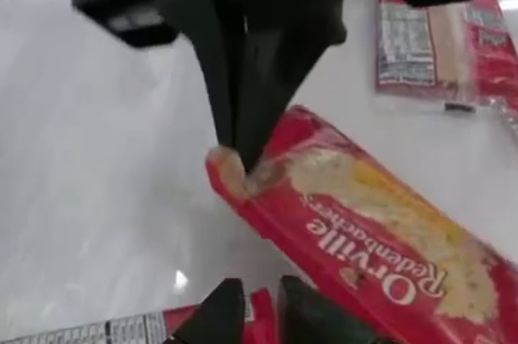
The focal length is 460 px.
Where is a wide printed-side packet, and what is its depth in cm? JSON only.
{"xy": [447, 55], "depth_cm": 34.1}
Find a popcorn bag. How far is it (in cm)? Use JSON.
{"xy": [391, 259], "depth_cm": 19.0}
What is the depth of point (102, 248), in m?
0.25
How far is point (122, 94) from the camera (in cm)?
32.8
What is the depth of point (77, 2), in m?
0.22
